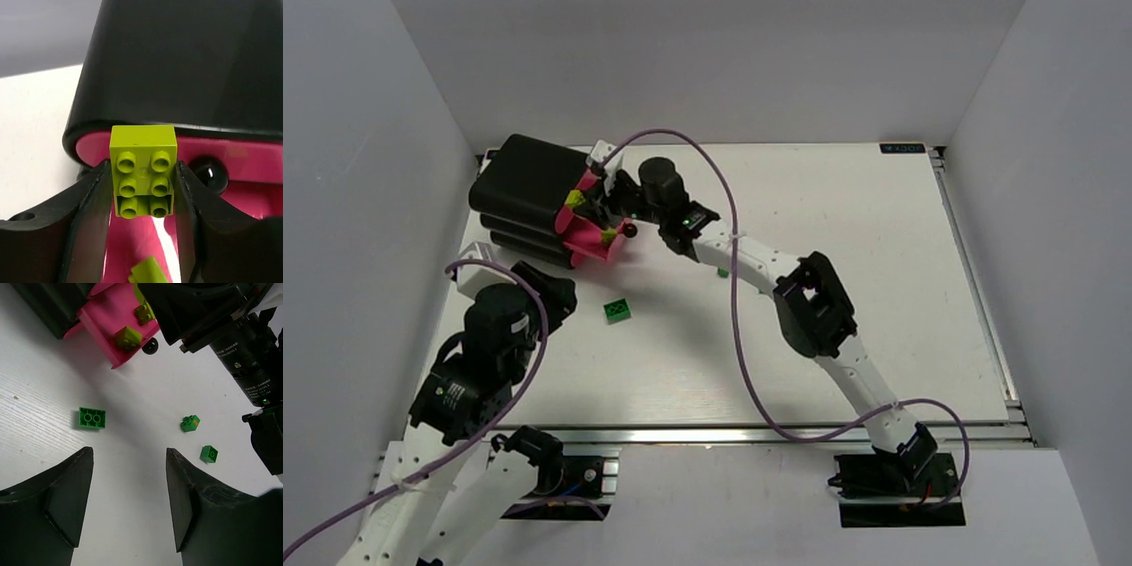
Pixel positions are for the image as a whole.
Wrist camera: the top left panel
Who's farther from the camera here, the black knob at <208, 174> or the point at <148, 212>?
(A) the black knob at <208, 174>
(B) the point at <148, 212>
(A) the black knob at <208, 174>
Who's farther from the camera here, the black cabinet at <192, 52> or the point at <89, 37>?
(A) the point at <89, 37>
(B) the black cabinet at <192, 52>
(A) the point at <89, 37>
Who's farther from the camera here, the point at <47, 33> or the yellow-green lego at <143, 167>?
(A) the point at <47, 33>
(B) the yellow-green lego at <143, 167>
(A) the point at <47, 33>
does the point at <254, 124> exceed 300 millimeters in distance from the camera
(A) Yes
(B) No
(B) No
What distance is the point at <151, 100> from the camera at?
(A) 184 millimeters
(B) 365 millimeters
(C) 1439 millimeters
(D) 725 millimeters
(A) 184 millimeters
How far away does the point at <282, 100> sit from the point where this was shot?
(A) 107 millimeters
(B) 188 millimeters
(B) 188 millimeters
